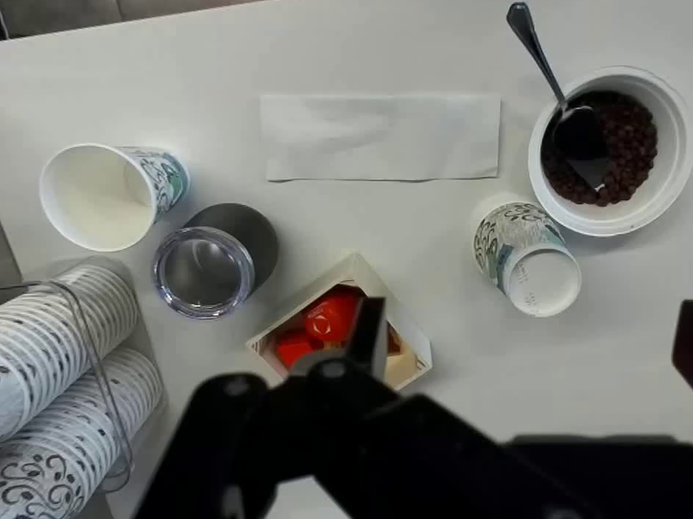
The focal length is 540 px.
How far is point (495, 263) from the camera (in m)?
0.46
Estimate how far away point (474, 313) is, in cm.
59.9
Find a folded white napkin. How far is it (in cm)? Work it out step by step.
Location: (382, 140)
Edge pixels: (263, 139), (500, 135)
Size in the image = √((500 − 263)² + (139 − 135)²) = 237 px
True size ≈ 23.5 cm
Distance from the camera = focal length × true size / size in the image = 540 × 23.5 / 237 = 53.5 cm
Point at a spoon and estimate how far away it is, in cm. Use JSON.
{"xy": [534, 51], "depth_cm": 49.6}
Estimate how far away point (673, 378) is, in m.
0.64
